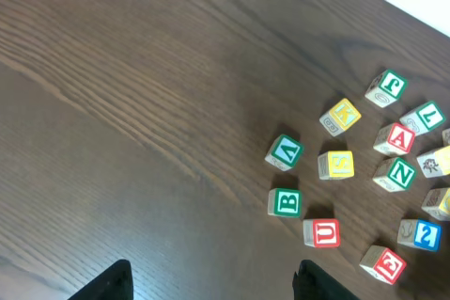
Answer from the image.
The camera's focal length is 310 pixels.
Operator: Turn the image a quarter turn anticlockwise: which of the yellow cube seen at x=335, y=161 or the red-lettered cube seen at x=320, y=228 is then nearer the right-hand edge?
Robot: The red-lettered cube.
Operator: Which side of the red-lettered cube seen at x=320, y=228 do I nudge, left or right, so it ends up closer to the middle of the image?
Robot: Right.
Operator: Ranked by vertical place in the image, with rank 1 nearest the top edge, which of the red-lettered cube seen at x=320, y=228 or the yellow cube seen at x=335, y=161 has the lower-numbered rank?
Robot: The yellow cube.
